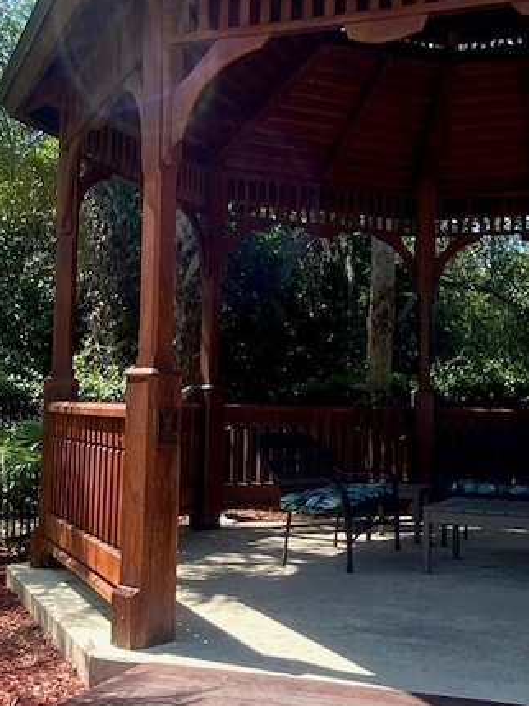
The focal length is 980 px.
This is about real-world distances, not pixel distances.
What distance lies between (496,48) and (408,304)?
828cm

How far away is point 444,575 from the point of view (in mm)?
6175

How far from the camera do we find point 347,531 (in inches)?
240

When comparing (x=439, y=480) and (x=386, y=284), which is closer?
(x=439, y=480)

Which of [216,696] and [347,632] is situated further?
[347,632]

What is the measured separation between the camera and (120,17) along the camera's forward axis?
17.1 ft

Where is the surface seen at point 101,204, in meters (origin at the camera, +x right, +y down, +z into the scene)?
(-2.20, -2.01, 13.30)

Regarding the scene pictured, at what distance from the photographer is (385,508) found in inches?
261

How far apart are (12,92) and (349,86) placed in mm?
2628

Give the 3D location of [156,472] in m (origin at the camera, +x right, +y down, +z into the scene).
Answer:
(-0.49, 0.54, 4.50)

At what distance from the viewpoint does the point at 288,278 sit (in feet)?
46.5

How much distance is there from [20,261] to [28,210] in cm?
356

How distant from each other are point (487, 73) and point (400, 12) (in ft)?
11.8

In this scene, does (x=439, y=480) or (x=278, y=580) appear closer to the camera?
(x=278, y=580)

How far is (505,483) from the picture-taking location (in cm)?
725

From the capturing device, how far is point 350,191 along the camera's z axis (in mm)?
9058

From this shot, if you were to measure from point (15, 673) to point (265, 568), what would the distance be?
6.64ft

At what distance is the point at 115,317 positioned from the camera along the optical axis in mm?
12940

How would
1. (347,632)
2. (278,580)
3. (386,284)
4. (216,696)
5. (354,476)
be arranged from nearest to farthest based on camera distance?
(216,696) < (347,632) < (278,580) < (354,476) < (386,284)

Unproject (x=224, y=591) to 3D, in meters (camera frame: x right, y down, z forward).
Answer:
(-0.23, 1.39, 5.72)

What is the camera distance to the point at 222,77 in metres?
6.93

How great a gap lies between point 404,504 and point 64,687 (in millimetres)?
4662

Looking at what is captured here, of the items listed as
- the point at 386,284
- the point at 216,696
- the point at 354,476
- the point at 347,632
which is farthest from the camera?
the point at 386,284
